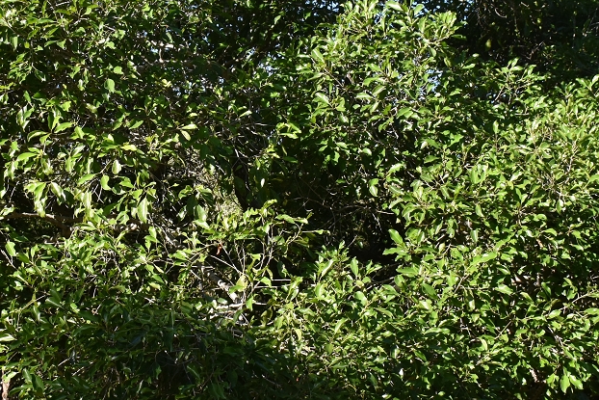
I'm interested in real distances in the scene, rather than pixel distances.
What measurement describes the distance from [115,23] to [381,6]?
2120 millimetres

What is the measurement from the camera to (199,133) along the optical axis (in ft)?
17.4

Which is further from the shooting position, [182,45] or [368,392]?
[182,45]

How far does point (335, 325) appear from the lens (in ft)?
15.3

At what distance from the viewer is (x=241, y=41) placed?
23.0 ft

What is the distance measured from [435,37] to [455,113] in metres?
0.50

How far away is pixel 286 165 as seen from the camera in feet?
19.6

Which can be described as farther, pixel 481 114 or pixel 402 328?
pixel 481 114

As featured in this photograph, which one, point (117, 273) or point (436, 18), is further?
point (436, 18)

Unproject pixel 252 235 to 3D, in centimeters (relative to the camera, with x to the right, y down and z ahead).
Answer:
(-26, 19, 524)

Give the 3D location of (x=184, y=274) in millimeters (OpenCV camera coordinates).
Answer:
(-604, 385, 4954)

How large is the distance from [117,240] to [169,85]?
1.06 metres

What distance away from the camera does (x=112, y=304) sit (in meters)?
4.52

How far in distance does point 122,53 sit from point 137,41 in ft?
0.45

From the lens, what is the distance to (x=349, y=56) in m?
5.74

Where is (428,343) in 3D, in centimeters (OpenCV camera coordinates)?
(60, 67, 470)

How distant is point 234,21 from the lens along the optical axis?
6948mm

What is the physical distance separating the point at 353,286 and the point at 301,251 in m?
1.34

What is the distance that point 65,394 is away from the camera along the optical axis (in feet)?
14.5

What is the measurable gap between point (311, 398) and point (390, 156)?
1.89m

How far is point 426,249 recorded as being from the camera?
518 cm
